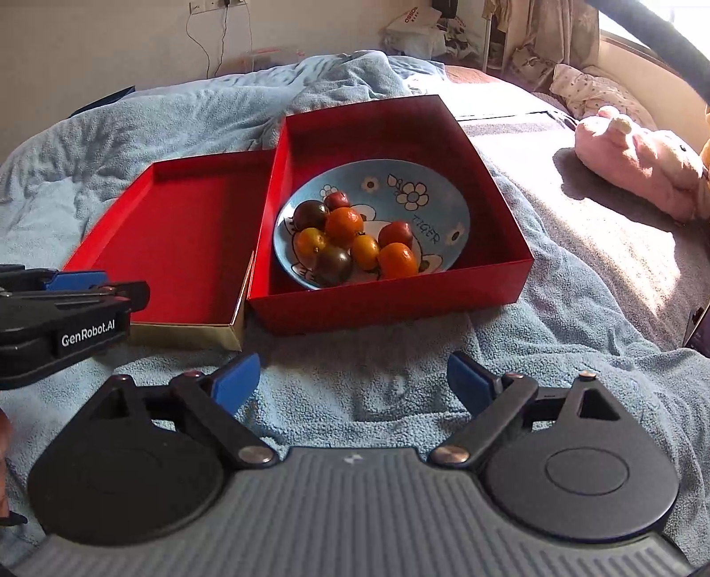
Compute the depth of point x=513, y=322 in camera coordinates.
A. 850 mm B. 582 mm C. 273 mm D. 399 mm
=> C. 273 mm
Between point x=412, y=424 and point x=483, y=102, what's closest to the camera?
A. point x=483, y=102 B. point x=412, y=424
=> B. point x=412, y=424
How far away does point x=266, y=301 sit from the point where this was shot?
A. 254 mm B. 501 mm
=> A. 254 mm
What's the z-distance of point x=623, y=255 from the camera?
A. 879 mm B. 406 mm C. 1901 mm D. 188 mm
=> B. 406 mm
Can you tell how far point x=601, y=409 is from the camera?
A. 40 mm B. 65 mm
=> B. 65 mm
